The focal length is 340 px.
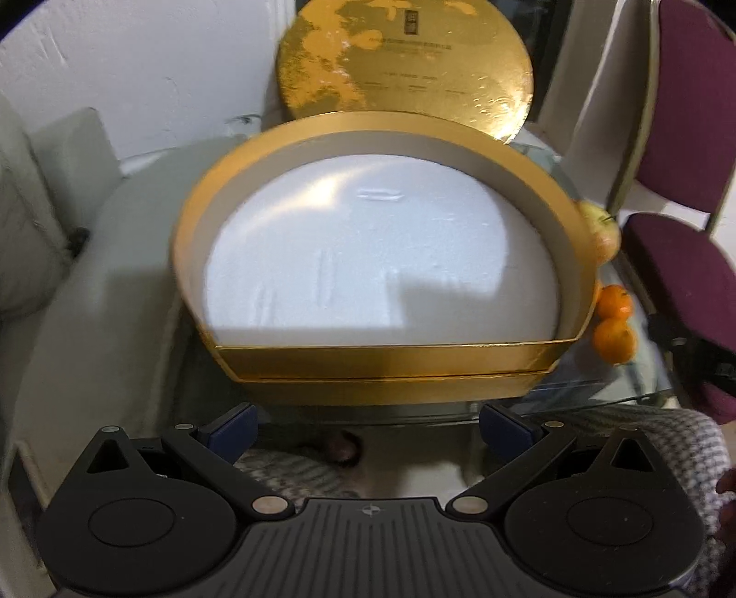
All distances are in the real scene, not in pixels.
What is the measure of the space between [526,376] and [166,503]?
0.227 metres

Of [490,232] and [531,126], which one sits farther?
[531,126]

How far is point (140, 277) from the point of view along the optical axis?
290 mm

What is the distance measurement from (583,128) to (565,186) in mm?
123

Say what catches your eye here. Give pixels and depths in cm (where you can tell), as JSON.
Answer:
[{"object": "round gold box", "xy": [382, 368], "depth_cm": 20.3}, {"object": "apple", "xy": [603, 230], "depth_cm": 29.5}, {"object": "pale cushion", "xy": [28, 221]}, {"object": "white foam floor", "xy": [368, 258], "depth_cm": 30.9}]

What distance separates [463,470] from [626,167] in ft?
2.030

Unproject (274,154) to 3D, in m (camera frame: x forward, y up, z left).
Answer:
(0.345, 0.186, 0.111)

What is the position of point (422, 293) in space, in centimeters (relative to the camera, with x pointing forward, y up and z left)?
(28.9, 2.2, -4.2)

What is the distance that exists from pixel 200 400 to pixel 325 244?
18.8 cm

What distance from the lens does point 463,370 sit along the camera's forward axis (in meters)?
0.210

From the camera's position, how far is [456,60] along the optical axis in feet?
1.169

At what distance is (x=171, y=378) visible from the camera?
0.262m

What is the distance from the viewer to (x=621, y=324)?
0.855 ft

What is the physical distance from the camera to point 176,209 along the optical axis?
1.102ft

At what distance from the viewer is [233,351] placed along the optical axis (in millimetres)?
181

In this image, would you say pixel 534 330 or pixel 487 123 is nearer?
pixel 534 330

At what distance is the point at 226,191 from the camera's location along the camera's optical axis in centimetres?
30.9

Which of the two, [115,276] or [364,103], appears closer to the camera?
[115,276]
